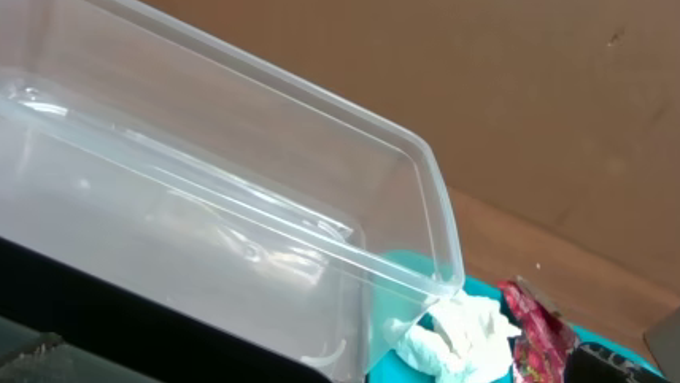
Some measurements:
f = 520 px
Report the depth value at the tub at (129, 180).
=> Close to 0.23 meters.
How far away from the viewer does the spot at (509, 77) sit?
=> The camera is 0.58 meters from the spot at (509, 77).
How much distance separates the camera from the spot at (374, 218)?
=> About 0.42 meters from the camera.
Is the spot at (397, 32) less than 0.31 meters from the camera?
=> no
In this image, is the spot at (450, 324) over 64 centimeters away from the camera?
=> no
